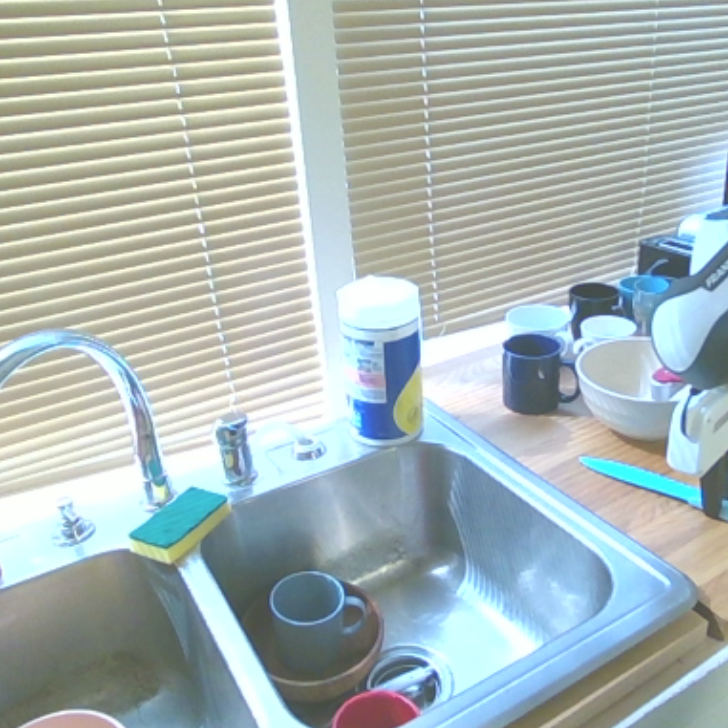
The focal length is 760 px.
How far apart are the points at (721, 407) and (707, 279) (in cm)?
20.6
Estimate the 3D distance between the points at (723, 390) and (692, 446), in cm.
6.8
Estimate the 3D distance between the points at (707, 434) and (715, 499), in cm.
13.0
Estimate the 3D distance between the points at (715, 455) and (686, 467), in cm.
4.4
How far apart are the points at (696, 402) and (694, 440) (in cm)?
3.8
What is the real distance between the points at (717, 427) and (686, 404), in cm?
5.9
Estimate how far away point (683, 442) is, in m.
0.76
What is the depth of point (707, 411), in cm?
74.7
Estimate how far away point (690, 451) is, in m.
0.75
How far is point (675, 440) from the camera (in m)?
0.76
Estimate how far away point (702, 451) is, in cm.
75.4
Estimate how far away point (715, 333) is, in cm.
61.5
